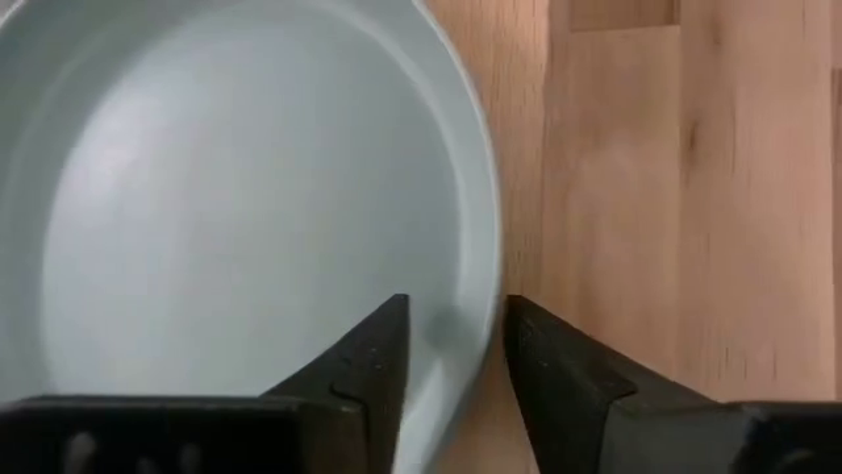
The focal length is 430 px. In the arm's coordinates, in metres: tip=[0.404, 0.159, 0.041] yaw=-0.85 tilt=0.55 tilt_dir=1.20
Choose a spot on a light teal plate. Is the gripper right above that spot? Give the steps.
Light teal plate: at (237, 198)
Where the gripper would land: (469, 313)
Error right in the image ≈ -0.078 m
Error up in the image ≈ 0.038 m
Image right, in the arm's axes = (cos(yaw), sin(yaw)) = (cos(-0.85), sin(-0.85)) = (0.660, -0.751)
Image up, in the arm's axes = (-sin(yaw), cos(yaw)) = (0.751, 0.660)
Move = error right * image right + error up * image up = -0.078 * (0.660, -0.751) + 0.038 * (0.751, 0.660) = (-0.023, 0.084) m
Goal = tip + move = (0.404, 0.159) + (-0.023, 0.084) = (0.381, 0.243) m
Distance to move = sqrt((-0.023)^2 + 0.084^2) = 0.087 m
Lined up (within 0.02 m)? 0.087 >= 0.02, so no
